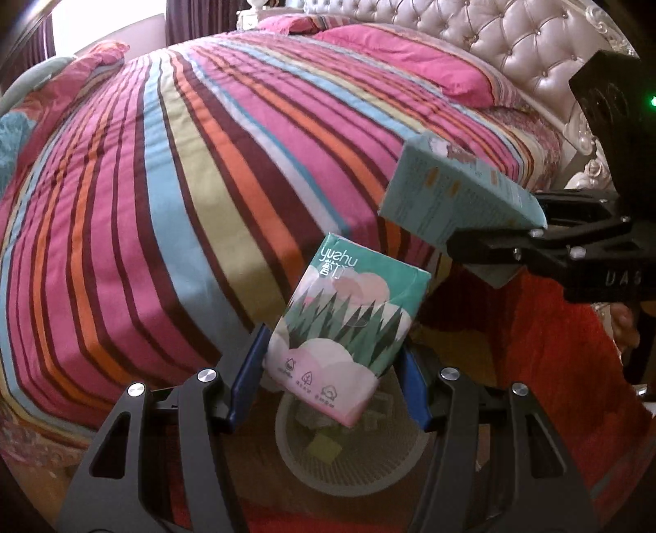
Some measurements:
Query: What depth does the camera see the bed at x=205, y=185 at? A rough figure will do.
Result: The bed at x=205, y=185 sits about 184 mm away.
Query: Depth reading at the bin at x=349, y=459? A rough figure will do.
Result: Estimated at 380 mm.
Query: Which of point x=124, y=291 or point x=395, y=320 is the shorter distance from the camera?
Result: Point x=395, y=320 sits closer.
Query: Work out how far the bed at x=205, y=185 is from the bin at x=349, y=459. A rough figure will do.
Result: They're about 502 mm apart.
Query: How far from the camera would you say point x=294, y=70 is? A rough figure will do.
Result: That's 365 mm.
